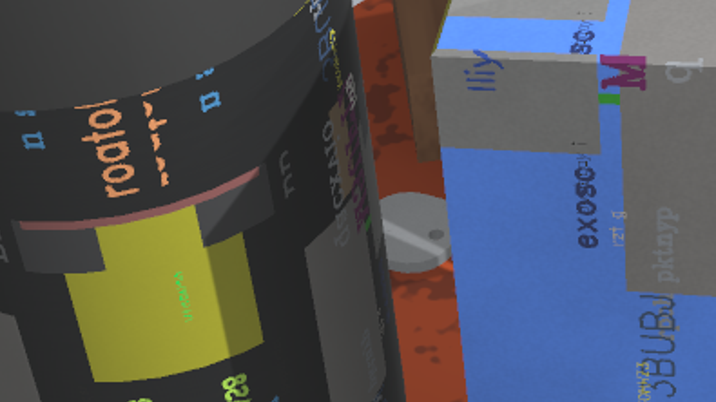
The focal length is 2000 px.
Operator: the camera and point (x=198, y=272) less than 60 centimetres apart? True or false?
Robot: True
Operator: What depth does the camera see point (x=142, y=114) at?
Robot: Looks like 31.0 centimetres.
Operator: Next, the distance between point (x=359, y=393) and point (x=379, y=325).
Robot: It's about 1.4 centimetres.
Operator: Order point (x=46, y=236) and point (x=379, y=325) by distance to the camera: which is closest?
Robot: Point (x=46, y=236) is closer to the camera.
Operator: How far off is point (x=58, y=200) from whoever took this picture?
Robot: 31.9 centimetres from the camera.
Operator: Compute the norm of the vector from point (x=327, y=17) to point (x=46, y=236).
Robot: It comes to 5.8 centimetres.
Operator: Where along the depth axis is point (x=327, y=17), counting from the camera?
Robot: It's 33.0 centimetres away.
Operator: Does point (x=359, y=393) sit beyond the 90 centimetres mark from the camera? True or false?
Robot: False
